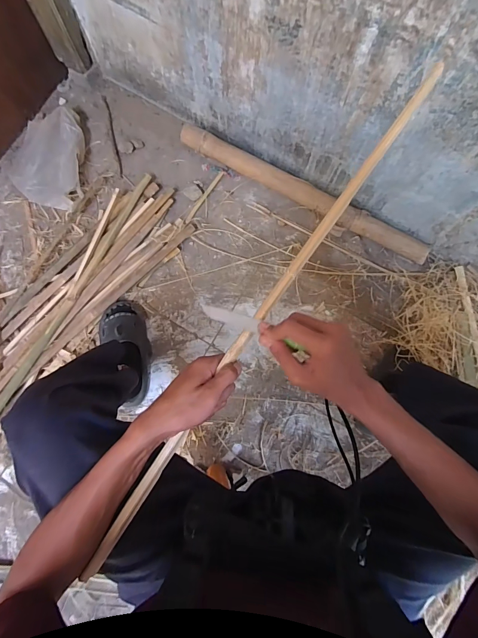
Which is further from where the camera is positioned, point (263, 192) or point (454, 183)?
point (263, 192)

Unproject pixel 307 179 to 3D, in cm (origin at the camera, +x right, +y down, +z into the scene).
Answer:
(22.0, -44.7, 107.7)

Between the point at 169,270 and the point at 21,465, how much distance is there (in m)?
0.71

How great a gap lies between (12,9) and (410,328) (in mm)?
1425

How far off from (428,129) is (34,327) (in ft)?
3.68

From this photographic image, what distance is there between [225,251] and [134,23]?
0.66 m

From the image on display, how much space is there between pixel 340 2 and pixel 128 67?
77.0cm

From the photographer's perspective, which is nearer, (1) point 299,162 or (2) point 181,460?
(2) point 181,460

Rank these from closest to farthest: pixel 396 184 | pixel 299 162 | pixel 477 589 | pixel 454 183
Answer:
pixel 477 589
pixel 454 183
pixel 396 184
pixel 299 162

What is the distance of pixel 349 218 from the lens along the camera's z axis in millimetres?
1032

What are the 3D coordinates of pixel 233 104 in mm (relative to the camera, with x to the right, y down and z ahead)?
(-16, -621, 969)

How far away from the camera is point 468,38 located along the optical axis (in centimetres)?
55.4

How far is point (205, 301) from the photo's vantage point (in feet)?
3.38

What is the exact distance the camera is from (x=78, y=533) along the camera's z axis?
0.40 m

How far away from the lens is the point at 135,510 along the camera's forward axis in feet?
1.43

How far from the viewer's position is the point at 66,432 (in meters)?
0.42

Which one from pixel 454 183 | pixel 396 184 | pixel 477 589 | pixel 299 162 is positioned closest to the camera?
pixel 477 589

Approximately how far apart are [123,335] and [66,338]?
0.570 ft

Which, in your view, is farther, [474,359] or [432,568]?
[474,359]

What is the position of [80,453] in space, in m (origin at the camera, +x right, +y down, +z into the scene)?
(-0.205, 0.174, 0.435)

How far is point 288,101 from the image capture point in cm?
86.0

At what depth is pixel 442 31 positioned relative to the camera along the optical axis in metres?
0.56

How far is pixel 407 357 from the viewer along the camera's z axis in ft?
2.98
